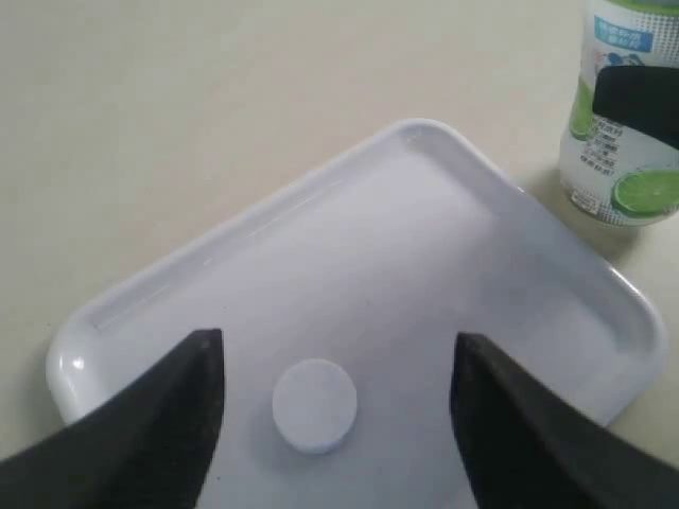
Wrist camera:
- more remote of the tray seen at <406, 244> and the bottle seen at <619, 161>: the tray
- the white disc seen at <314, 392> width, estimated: 3.8 cm
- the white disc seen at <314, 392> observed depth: 24.7 cm
